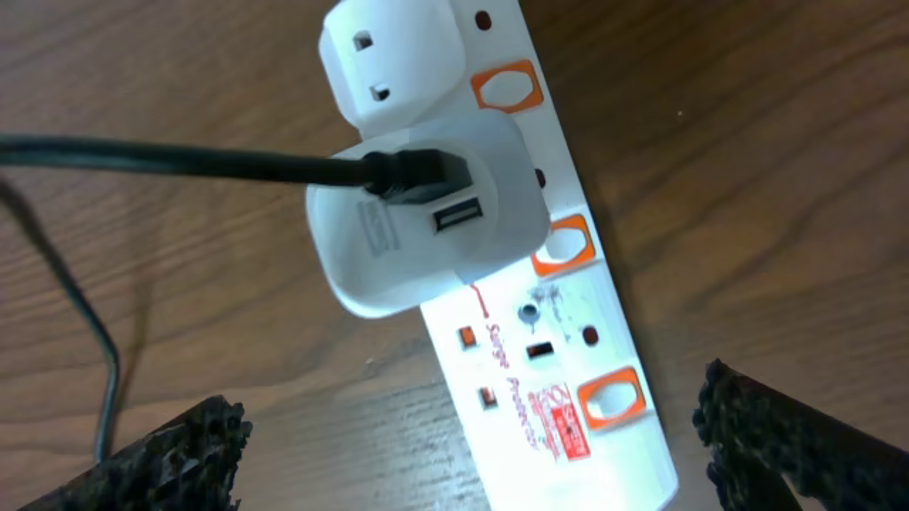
Q: How far is it, along the gripper's heading, from the fingertips to the white adapter located at <402, 253>?
A: ~0.044 metres
Q: Move the jaws to point at the white adapter located at <402, 253>: how far each way?
A: 0.013 metres left, 0.018 metres up
